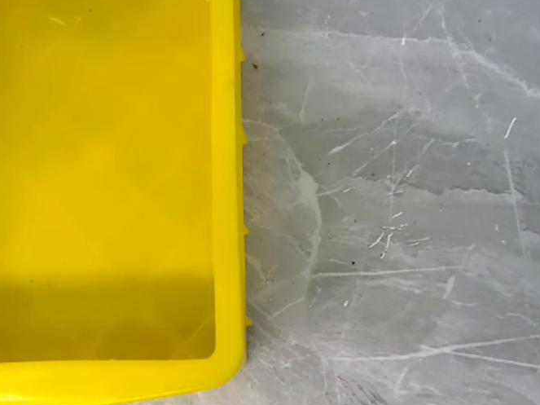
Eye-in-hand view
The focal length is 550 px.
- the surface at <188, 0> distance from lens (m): 0.33
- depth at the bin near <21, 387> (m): 0.19
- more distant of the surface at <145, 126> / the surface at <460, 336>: surface at <145, 126>
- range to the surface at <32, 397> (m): 0.19
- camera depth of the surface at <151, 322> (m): 0.27
